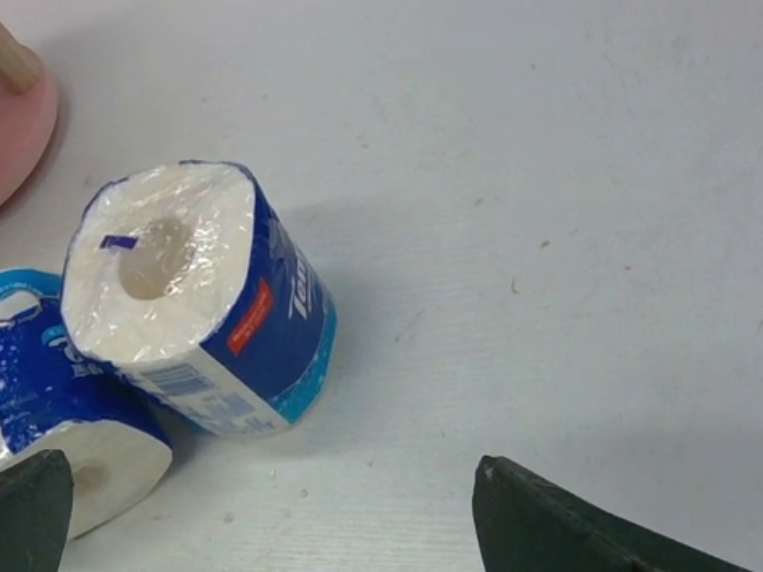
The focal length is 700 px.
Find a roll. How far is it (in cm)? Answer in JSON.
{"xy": [196, 299], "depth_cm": 29.6}
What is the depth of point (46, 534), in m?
0.134
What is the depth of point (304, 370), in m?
0.356
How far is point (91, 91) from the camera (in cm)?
55.1
